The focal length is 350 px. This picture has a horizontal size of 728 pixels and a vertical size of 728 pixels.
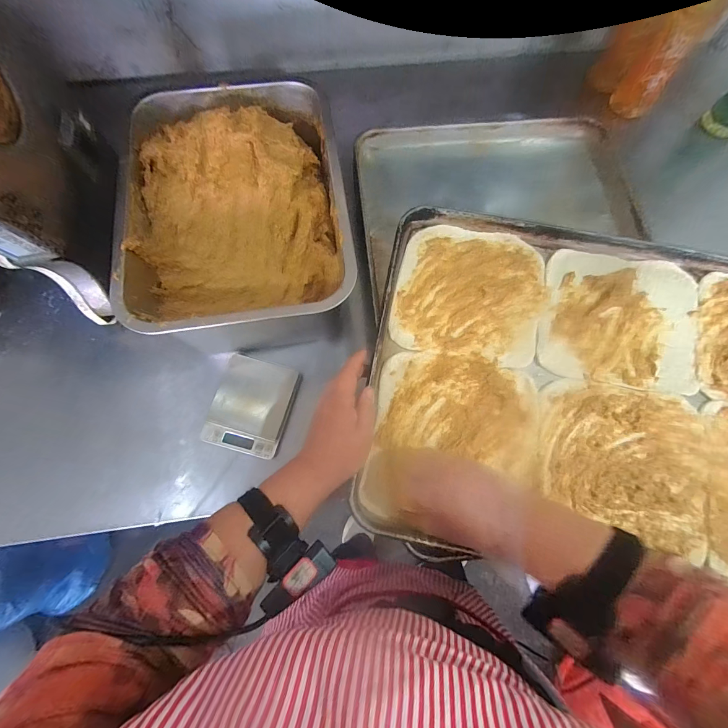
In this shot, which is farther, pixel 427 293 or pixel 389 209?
pixel 389 209

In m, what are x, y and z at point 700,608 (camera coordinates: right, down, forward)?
(0.206, 0.150, 0.213)

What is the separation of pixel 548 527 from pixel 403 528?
0.444 ft

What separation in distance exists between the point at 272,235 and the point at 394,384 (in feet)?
0.854

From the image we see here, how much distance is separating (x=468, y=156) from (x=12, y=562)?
51.11 inches

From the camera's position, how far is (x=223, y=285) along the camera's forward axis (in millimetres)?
464

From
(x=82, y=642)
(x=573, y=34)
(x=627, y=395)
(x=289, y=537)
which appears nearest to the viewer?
(x=82, y=642)

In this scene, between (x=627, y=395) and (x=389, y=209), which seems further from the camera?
(x=389, y=209)

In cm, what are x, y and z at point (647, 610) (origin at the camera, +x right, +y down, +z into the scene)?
(18.5, 16.0, 22.6)

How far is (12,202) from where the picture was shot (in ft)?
1.004

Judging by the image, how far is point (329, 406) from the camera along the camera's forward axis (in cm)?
35.0

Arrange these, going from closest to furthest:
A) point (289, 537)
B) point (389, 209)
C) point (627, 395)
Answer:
point (289, 537), point (627, 395), point (389, 209)

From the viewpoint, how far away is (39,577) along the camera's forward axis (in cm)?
87.1

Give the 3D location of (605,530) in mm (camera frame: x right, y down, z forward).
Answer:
(182, 125, 262)

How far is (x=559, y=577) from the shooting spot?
0.256 meters

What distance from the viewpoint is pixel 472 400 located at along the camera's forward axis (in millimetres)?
409

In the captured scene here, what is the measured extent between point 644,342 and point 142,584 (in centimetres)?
57.5

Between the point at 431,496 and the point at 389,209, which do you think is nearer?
the point at 431,496

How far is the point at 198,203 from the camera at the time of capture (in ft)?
1.478

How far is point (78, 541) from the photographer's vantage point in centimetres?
93.2

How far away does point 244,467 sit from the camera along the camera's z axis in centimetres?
46.2

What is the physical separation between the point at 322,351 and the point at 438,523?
0.293 metres

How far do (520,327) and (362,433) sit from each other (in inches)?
9.82
